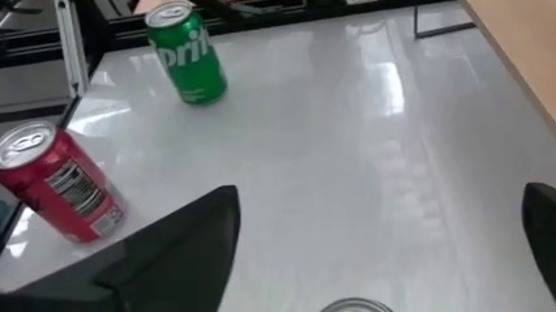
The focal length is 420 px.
1. how far apart the green can at column 178, row 35 and the red can at column 47, row 171
I need it in centimetres.
20.3 centimeters
2. please estimate depth for the red can at column 47, row 171
I need it in centimetres.
36.2 centimeters
3. Looking at the green can at column 178, row 35, how wide is it, in centimetres?
6.1 centimeters
4. how long the red can at column 47, row 171 in real life
I need it in centimetres.
13.1 centimeters
5. Estimate the camera's range to the green can at column 178, row 35. I need it in centimetres.
48.6 centimeters
